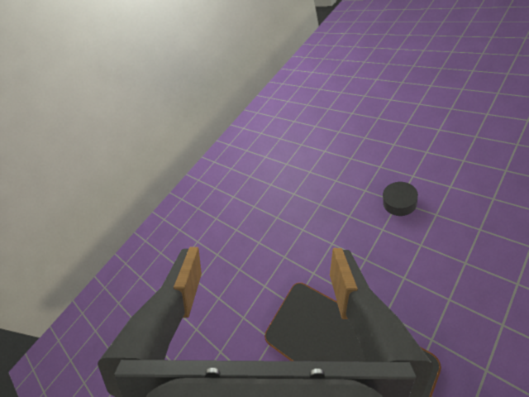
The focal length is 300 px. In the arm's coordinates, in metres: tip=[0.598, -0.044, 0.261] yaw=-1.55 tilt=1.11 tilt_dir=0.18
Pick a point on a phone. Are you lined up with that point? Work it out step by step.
Phone: at (321, 332)
Spot straight below the gripper: (323, 334)
Error right in the image ≈ -0.002 m
Error up in the image ≈ 0.002 m
Image right, in the arm's axes = (cos(yaw), sin(yaw)) = (cos(-1.55), sin(-1.55)) = (0.021, -1.000)
Image up, in the arm's axes = (-sin(yaw), cos(yaw)) = (1.000, 0.021)
Move = error right · image right + error up · image up = -0.002 · (0.021, -1.000) + 0.002 · (1.000, 0.021) = (0.002, 0.002) m
Goal = tip + move = (0.598, -0.044) + (0.002, 0.002) = (0.600, -0.042) m
Length of the move = √(0.002² + 0.002²) = 0.003 m
Lined up (within 0.02 m)? 0.003 < 0.02, so yes
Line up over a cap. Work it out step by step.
Cap: at (400, 198)
Spot straight below the gripper: (323, 334)
Error right in the image ≈ 0.110 m
Error up in the image ≈ 0.142 m
Image right, in the arm's axes = (cos(yaw), sin(yaw)) = (cos(-1.55), sin(-1.55)) = (0.021, -1.000)
Image up, in the arm's axes = (-sin(yaw), cos(yaw)) = (1.000, 0.021)
Move = error right · image right + error up · image up = 0.110 · (0.021, -1.000) + 0.142 · (1.000, 0.021) = (0.144, -0.107) m
Goal = tip + move = (0.598, -0.044) + (0.144, -0.107) = (0.742, -0.151) m
Length of the move = √(0.144² + (-0.107)²) = 0.179 m
Lined up before the move (within 0.02 m)? 0.179 ≥ 0.02, so no
